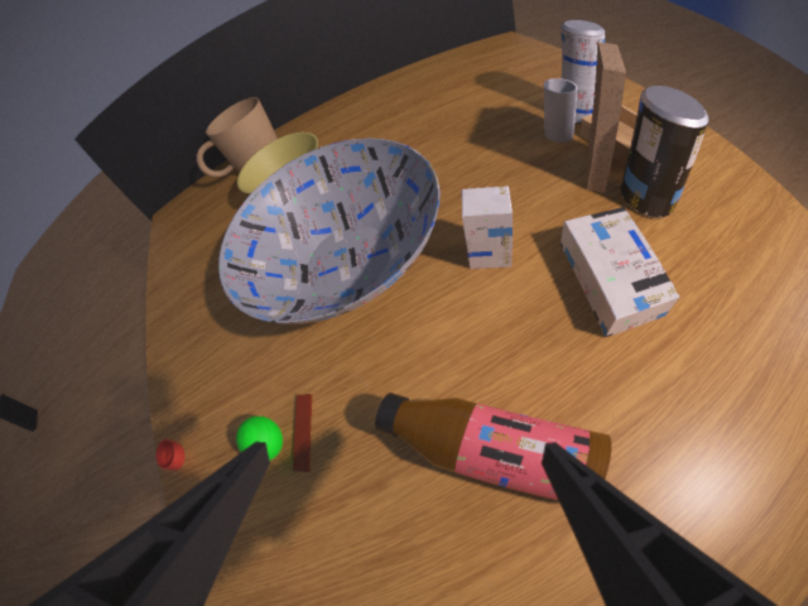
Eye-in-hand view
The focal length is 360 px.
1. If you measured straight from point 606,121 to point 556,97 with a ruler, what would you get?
Around 4 inches
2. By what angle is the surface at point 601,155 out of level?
Around 90°
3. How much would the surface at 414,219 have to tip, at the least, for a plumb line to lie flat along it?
Around 44°
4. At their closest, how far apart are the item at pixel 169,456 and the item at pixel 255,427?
Around 4 inches
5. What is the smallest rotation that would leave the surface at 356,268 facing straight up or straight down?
Around 0°
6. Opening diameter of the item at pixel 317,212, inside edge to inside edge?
Around 8 inches
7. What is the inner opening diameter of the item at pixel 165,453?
Around 1 inch
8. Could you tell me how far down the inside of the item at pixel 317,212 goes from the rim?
Around 3 inches
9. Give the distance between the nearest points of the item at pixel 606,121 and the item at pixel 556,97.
Around 1 inch
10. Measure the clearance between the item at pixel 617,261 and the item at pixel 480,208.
Around 2 inches
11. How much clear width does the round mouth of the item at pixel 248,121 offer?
Around 4 inches
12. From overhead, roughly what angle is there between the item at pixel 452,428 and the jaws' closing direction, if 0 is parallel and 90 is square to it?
Around 21°
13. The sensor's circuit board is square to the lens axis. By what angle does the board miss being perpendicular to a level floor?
Around 57°
